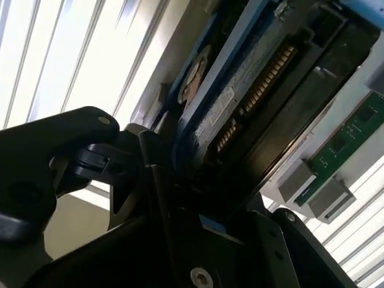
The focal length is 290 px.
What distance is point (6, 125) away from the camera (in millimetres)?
248

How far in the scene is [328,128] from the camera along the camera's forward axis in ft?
0.78

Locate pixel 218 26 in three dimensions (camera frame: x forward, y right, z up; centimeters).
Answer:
(16.2, 1.5, 6.5)

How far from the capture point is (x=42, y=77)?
0.23 m

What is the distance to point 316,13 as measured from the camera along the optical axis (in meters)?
0.08

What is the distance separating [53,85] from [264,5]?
0.19m

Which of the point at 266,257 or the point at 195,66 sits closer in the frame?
the point at 266,257

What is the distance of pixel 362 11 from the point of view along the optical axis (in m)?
0.08

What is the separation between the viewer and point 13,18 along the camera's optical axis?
0.674ft

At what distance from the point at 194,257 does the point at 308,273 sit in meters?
0.05

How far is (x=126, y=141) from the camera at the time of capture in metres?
0.11

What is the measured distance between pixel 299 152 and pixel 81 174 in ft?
0.64

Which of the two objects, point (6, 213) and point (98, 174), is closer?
point (6, 213)

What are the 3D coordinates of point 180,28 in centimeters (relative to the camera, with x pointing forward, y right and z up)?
(20.6, -0.9, 8.2)

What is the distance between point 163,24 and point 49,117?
0.14 metres

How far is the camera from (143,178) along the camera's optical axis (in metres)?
0.10

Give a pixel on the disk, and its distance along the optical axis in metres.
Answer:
[255, 87], 0.098 metres

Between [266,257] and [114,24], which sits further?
[114,24]
